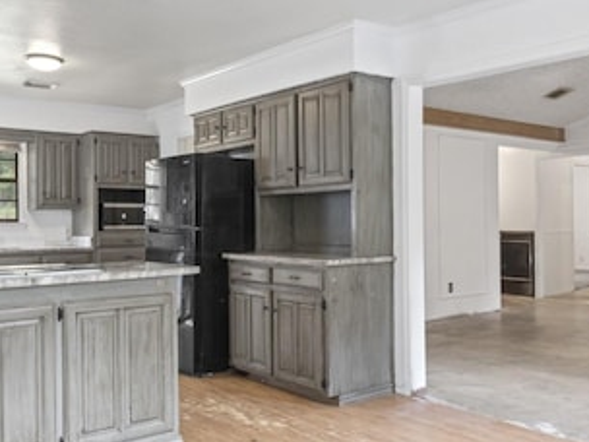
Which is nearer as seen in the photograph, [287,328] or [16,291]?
[16,291]

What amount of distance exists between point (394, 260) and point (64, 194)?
406cm

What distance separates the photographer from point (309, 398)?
4.45m

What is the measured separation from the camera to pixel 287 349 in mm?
4578

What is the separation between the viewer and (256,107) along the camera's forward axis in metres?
5.25

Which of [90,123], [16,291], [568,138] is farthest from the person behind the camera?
[568,138]

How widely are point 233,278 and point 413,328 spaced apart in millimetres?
1452

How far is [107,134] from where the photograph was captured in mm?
7114

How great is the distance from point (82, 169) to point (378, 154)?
391 centimetres

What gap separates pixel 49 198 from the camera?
6886mm

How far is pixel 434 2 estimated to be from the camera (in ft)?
13.1

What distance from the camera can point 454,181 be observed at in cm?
822

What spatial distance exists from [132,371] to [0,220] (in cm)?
432

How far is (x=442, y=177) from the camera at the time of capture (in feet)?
26.5

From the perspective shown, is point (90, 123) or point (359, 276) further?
point (90, 123)

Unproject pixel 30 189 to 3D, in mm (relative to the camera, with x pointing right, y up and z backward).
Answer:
(-2926, 356, -7017)

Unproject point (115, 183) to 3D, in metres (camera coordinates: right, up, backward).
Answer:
(-2.00, 0.42, -7.11)

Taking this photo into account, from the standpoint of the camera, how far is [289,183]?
4.92m

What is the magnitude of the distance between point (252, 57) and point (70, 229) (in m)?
3.35

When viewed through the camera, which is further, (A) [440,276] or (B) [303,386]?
(A) [440,276]

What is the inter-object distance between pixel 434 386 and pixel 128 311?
251cm

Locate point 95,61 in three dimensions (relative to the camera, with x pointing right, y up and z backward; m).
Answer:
(-1.68, 1.35, -5.37)

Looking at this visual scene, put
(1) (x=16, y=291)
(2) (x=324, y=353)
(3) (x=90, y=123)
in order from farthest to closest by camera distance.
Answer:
(3) (x=90, y=123), (2) (x=324, y=353), (1) (x=16, y=291)
